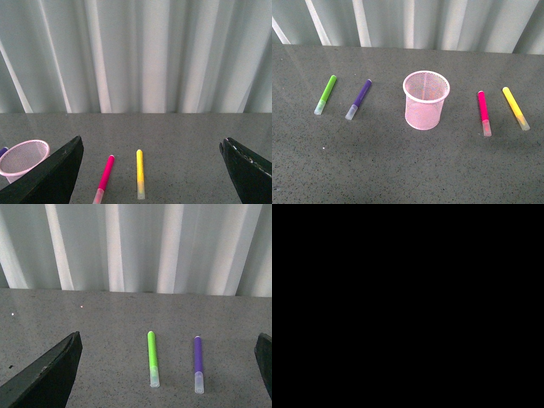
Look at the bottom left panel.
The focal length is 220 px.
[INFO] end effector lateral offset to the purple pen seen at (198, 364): 93 millimeters to the right
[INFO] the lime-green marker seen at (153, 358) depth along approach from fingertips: 233 millimeters
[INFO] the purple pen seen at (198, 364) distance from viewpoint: 424 millimeters
